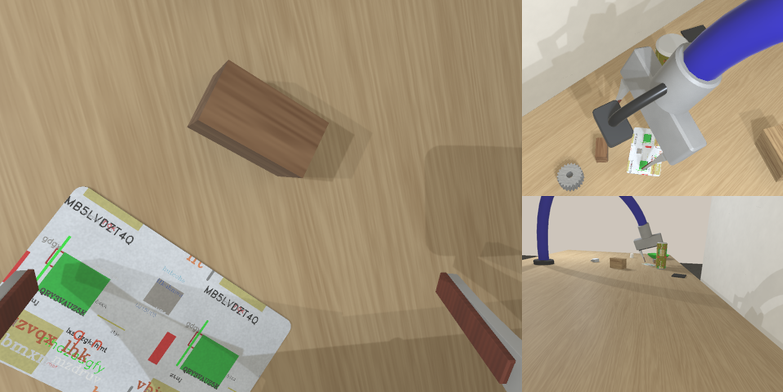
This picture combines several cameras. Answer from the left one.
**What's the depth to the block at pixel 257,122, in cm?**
11 centimetres

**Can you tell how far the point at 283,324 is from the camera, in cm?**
14 centimetres

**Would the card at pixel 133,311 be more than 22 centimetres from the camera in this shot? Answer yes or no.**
no

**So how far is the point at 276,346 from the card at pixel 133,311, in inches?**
2 inches

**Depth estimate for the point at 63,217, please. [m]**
0.11 metres

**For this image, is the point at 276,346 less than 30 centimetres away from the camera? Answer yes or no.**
yes

